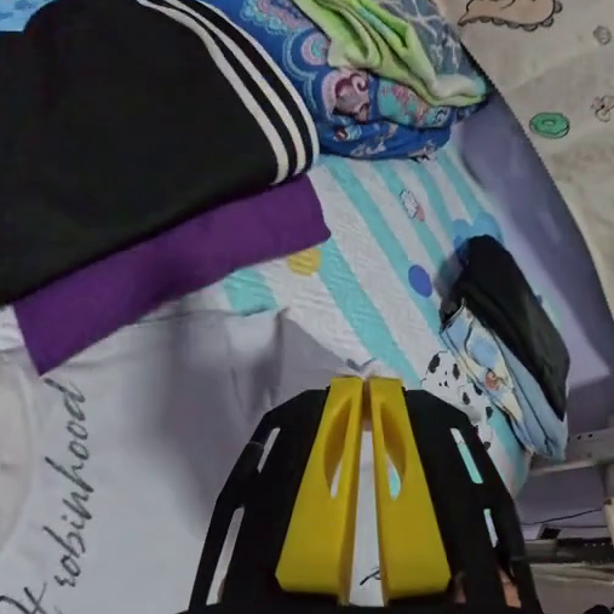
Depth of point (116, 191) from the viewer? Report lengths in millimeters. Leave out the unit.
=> 284
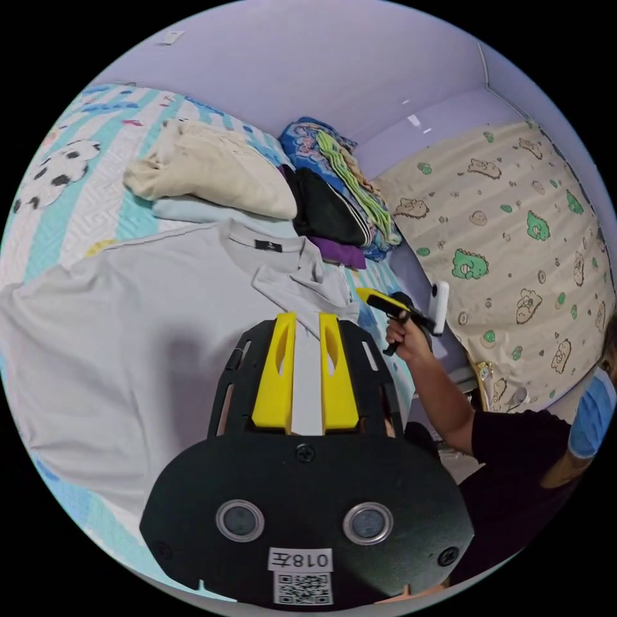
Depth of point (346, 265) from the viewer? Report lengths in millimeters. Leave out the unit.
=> 720
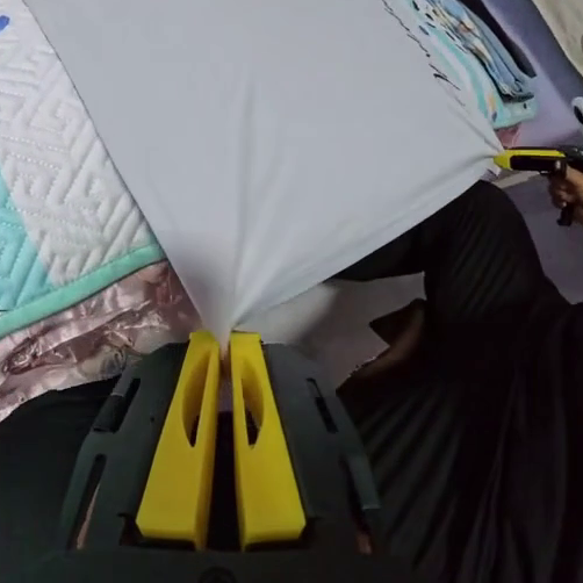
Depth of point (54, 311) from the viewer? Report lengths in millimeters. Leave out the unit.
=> 232
